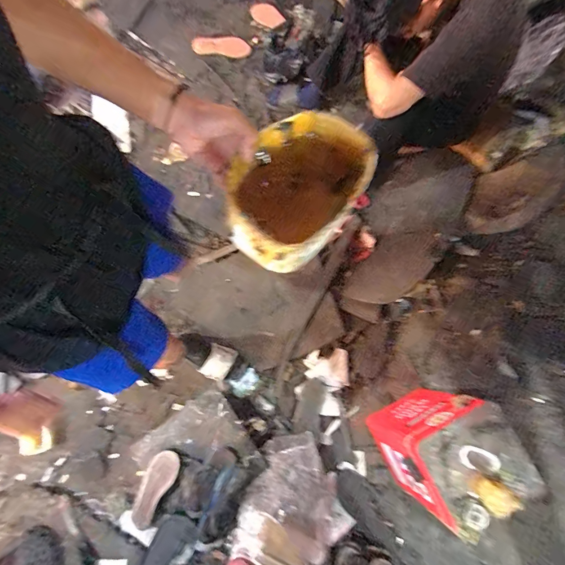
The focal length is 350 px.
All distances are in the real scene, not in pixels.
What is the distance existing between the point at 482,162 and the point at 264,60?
0.922 meters

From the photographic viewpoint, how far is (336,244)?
126.9 centimetres

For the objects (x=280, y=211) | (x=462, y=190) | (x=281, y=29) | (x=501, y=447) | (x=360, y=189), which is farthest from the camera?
(x=281, y=29)

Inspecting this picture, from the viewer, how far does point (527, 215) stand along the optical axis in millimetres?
1241

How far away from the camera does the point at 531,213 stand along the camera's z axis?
1.245m

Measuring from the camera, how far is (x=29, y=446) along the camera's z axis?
104.5 cm

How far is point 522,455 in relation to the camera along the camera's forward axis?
827 millimetres

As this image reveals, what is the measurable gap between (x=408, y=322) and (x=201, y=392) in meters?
0.746

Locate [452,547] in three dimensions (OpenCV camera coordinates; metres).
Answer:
(0.502, 0.782, 1.041)

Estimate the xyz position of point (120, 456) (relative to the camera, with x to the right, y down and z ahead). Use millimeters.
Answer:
(-506, 544, 1087)

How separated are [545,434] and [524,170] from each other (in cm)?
89.9

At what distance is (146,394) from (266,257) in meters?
0.955

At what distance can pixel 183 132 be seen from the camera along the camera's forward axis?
41.5cm

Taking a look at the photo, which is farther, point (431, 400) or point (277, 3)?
point (277, 3)

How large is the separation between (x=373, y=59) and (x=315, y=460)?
115.2 centimetres

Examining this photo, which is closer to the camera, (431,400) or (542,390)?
(431,400)

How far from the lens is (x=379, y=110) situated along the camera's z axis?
99.2 centimetres

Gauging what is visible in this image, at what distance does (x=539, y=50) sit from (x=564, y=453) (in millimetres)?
1319

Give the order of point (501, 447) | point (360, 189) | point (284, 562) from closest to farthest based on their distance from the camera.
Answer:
point (360, 189)
point (501, 447)
point (284, 562)

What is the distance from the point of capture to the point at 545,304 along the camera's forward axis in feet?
4.060

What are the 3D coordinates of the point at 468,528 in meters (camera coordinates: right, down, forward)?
(0.400, 0.530, 0.759)

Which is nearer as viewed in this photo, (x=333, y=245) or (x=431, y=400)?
(x=431, y=400)

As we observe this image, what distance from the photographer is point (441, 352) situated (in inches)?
47.35
